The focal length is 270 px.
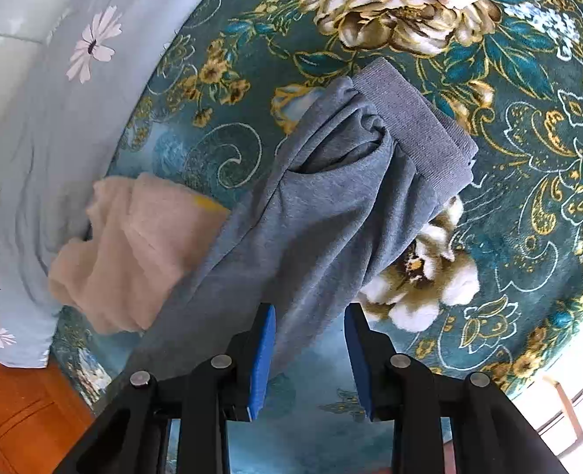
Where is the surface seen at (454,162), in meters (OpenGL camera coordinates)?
(0.140, 0.065, -0.196)

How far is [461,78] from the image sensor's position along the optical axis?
0.208 metres

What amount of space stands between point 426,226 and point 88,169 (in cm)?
54.4

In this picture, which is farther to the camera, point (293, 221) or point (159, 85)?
point (159, 85)

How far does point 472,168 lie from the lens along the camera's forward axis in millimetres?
222

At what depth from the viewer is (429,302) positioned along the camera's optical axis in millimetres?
256

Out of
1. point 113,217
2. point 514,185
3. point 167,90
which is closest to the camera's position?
point 514,185

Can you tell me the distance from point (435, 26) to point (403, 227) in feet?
0.794

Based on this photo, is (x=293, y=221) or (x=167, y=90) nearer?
(x=293, y=221)

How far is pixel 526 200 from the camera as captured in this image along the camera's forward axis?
0.203 metres

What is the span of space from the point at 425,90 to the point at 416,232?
15.2 centimetres

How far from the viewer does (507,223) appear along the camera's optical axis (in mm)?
215

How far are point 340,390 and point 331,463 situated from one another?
0.181 metres

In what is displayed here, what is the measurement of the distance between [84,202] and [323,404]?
21.27 inches

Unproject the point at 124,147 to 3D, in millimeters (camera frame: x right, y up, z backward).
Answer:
(-285, 152, -379)

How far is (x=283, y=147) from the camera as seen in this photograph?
0.223 meters

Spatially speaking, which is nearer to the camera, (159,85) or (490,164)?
(490,164)

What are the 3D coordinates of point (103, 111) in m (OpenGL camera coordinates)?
(-0.327, 0.215, -0.346)

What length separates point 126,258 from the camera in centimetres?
28.7

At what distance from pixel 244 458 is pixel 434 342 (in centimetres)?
43.3

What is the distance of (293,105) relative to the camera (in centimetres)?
27.7

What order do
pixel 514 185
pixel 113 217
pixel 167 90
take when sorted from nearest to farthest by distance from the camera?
pixel 514 185 → pixel 113 217 → pixel 167 90

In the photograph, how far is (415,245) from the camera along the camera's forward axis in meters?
0.255
